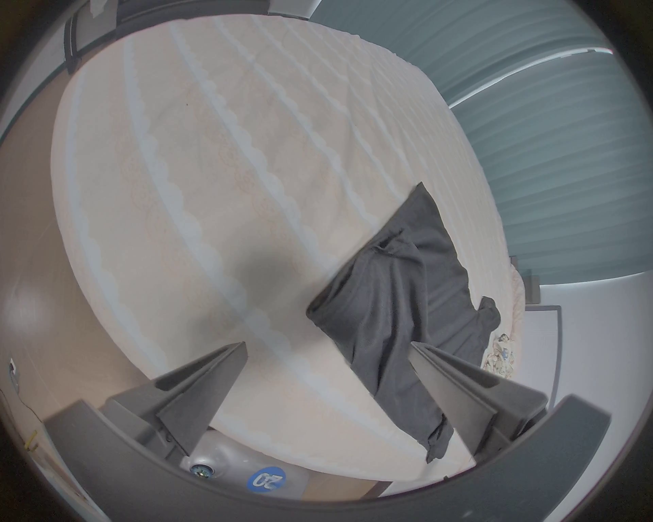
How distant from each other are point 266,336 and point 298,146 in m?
0.179

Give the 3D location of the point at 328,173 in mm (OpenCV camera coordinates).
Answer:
(3, -92, 175)

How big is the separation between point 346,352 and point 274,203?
5.67 inches

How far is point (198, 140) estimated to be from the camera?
0.112 m

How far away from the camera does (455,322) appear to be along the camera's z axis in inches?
11.14

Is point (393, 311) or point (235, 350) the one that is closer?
point (235, 350)

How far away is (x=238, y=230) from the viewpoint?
0.413 feet

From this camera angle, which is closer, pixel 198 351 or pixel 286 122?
pixel 198 351

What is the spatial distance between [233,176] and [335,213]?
99 mm

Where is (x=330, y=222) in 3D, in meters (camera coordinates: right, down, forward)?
(0.005, -0.037, 0.169)

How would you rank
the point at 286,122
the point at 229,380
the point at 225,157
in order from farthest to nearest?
the point at 286,122, the point at 225,157, the point at 229,380

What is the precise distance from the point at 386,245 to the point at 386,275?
0.112 ft

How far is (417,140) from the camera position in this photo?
0.306 metres

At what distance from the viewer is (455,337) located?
281 millimetres

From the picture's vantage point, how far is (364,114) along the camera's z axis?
0.224 meters

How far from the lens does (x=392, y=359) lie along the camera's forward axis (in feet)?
0.563

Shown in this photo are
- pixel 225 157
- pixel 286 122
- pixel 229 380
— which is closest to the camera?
pixel 229 380

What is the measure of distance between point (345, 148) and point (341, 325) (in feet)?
0.645

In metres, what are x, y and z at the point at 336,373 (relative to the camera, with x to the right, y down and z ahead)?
(0.010, 0.108, 0.152)

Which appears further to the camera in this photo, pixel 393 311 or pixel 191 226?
pixel 393 311

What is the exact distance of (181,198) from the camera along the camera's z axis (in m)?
0.105

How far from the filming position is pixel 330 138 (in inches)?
7.19

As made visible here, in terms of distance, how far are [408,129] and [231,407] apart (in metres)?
0.502
